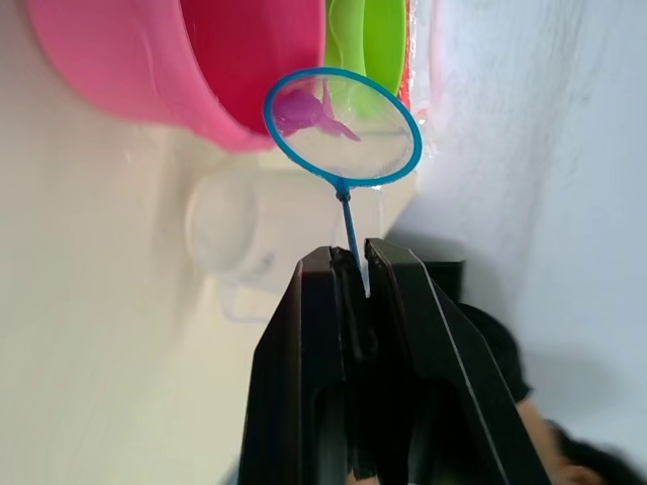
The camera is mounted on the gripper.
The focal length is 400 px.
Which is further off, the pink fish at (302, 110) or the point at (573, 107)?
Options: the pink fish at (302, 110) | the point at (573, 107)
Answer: the point at (573, 107)
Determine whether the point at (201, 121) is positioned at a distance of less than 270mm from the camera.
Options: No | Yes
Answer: Yes
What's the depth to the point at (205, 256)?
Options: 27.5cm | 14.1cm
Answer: 27.5cm
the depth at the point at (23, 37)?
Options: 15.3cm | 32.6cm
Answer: 15.3cm
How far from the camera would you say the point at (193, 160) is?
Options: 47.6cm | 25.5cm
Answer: 25.5cm
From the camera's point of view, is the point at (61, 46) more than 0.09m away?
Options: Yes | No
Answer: Yes
